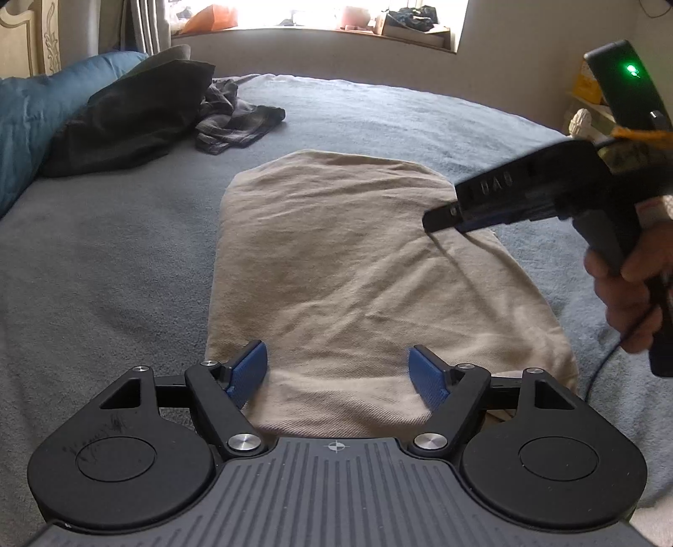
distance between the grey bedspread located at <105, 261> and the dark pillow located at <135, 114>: 0.28 m.
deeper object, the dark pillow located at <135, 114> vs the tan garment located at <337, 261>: The dark pillow.
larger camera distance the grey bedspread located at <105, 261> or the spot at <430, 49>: The spot at <430, 49>.
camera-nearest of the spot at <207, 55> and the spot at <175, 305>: The spot at <175, 305>.
